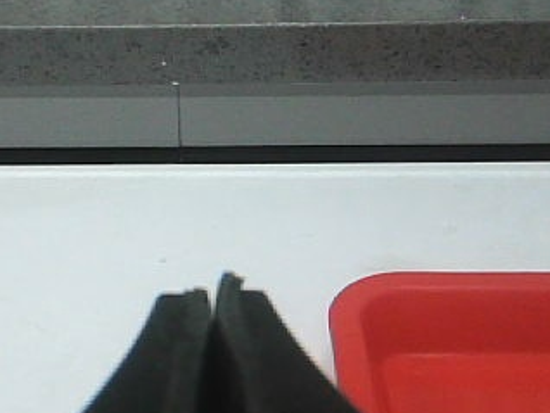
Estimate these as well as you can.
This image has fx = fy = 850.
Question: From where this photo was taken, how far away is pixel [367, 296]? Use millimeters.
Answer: 386 mm from the camera.

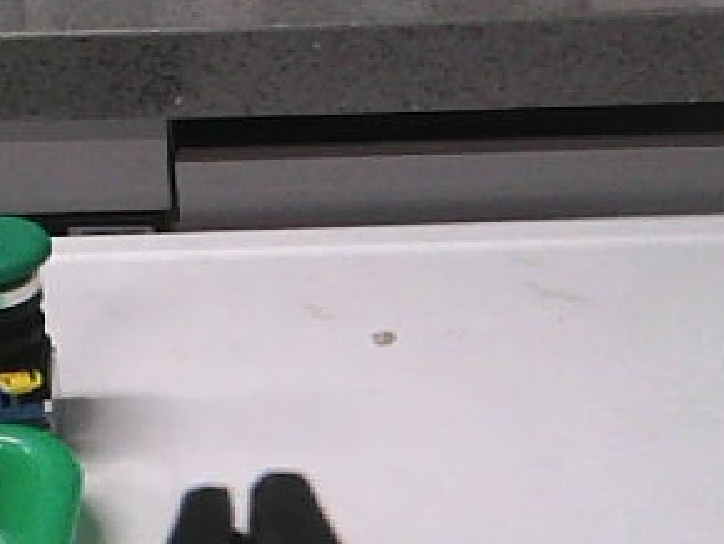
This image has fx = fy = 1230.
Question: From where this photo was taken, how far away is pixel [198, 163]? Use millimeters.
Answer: 549 mm from the camera.

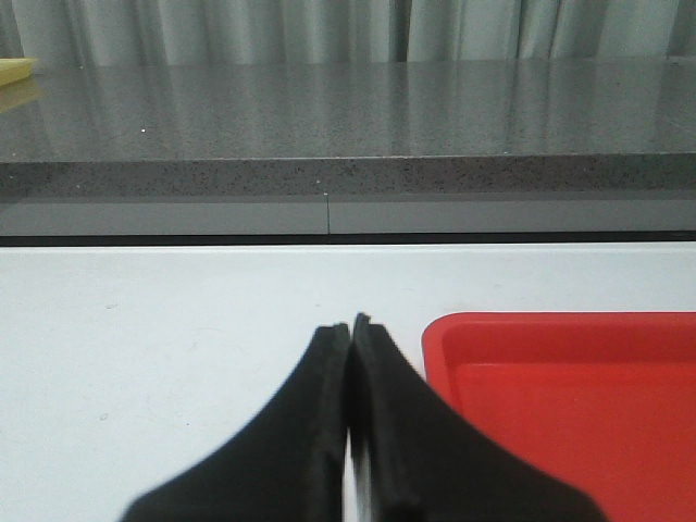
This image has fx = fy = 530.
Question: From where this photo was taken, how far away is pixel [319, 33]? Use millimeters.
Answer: 1076 mm from the camera.

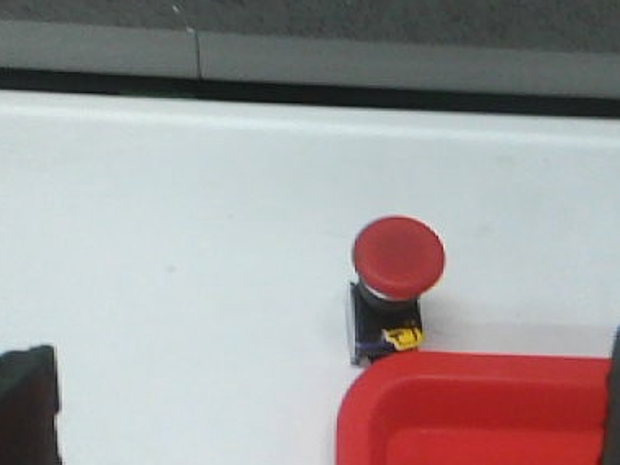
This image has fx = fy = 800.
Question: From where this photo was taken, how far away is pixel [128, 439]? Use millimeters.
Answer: 353 mm from the camera.

